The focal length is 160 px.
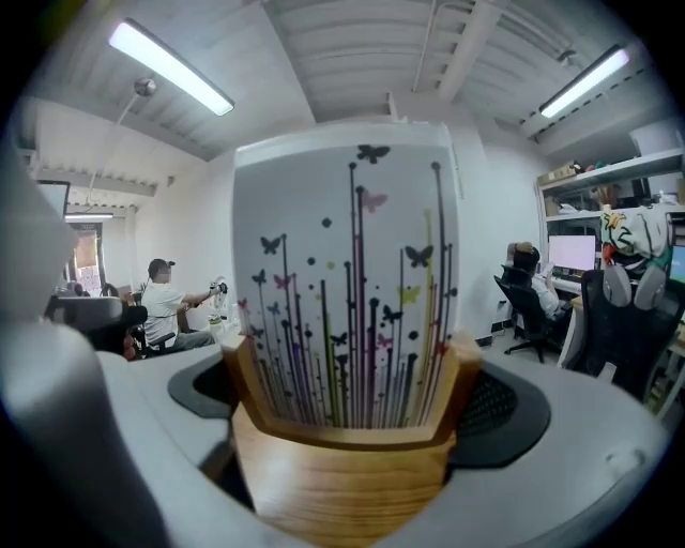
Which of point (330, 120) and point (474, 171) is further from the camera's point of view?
point (330, 120)

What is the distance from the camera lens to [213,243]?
69.78 inches

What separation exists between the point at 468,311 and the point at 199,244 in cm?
338.3

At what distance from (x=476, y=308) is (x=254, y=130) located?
334.0cm

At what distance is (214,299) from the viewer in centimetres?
175.3

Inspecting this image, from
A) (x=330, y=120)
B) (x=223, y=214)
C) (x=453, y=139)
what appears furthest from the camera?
(x=223, y=214)

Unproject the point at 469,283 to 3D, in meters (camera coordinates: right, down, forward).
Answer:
(1.216, 0.124, 1.334)

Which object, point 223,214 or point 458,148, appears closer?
point 458,148

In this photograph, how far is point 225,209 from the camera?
170.1cm

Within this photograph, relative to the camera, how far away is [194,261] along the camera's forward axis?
1847 millimetres

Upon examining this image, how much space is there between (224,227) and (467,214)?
8.869 feet

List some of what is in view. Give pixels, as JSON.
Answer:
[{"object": "white card", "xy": [349, 278]}, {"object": "wooden card holder", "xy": [339, 483]}]

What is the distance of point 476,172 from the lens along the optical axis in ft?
3.904

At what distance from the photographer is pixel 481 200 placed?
1.228 metres

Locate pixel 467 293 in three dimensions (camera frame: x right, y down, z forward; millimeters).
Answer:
(1204, 229, 1346)

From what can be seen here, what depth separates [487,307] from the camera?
1342 millimetres

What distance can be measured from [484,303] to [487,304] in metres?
0.052

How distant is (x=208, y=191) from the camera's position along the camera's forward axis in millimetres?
1712
